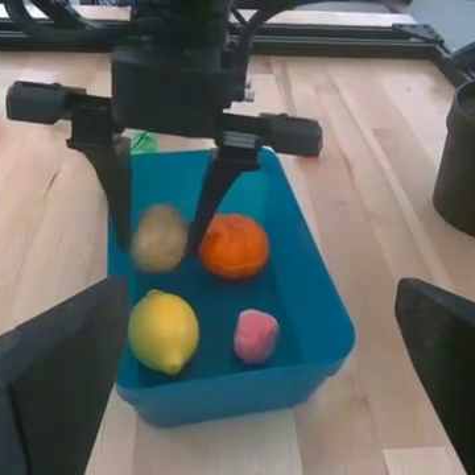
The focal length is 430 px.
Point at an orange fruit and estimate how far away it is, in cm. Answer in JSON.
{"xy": [234, 247], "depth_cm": 30.3}
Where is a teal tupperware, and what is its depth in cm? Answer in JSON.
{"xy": [308, 285], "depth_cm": 27.8}
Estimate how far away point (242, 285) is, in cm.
32.2
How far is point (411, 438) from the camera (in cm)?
25.2
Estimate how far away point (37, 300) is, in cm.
30.9
